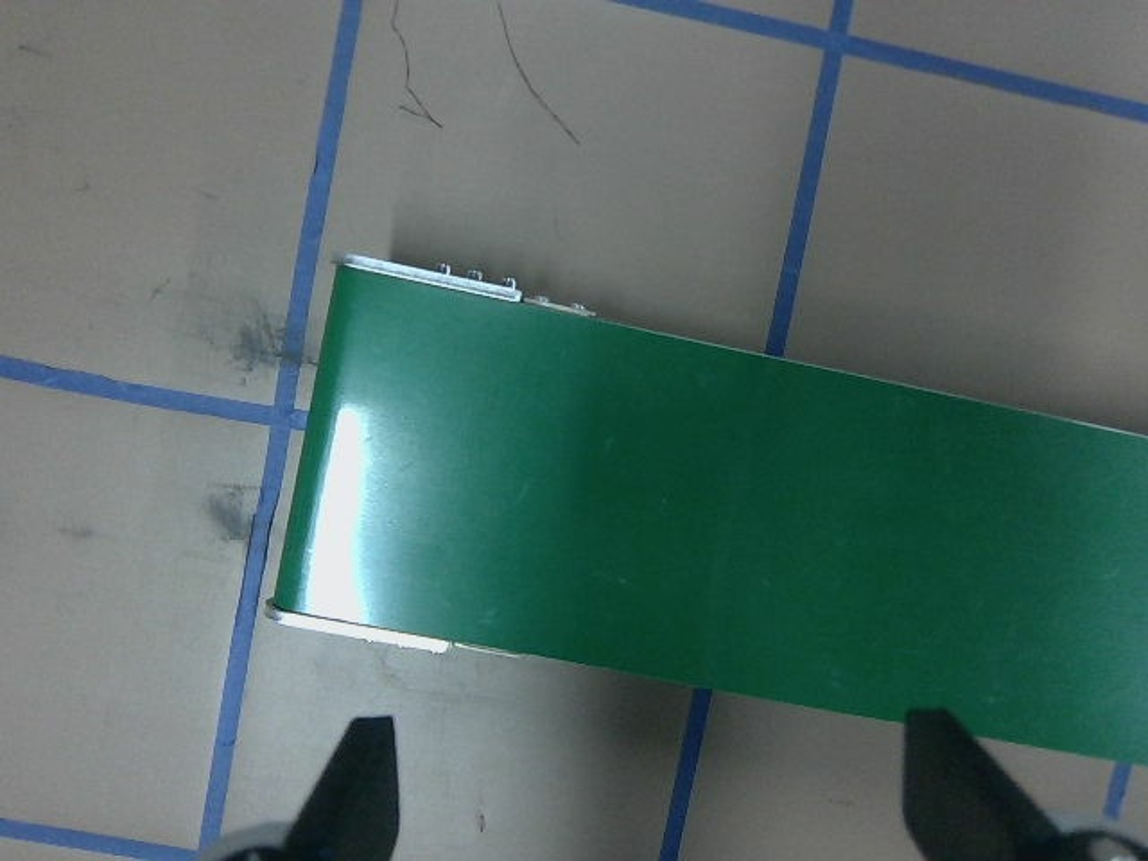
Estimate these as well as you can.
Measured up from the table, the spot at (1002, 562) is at 6.9 centimetres.
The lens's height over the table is 42.8 centimetres.
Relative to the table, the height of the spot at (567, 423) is 6.8 centimetres.
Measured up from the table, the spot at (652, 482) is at 6.8 centimetres.
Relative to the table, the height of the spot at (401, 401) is 6.9 centimetres.
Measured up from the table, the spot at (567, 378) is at 6.8 centimetres.
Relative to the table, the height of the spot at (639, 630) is 7.0 centimetres.
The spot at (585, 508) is 6.9 centimetres above the table.
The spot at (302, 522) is 6.9 centimetres above the table.
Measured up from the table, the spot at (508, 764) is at 0.0 centimetres.
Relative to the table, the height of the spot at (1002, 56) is 0.0 centimetres.
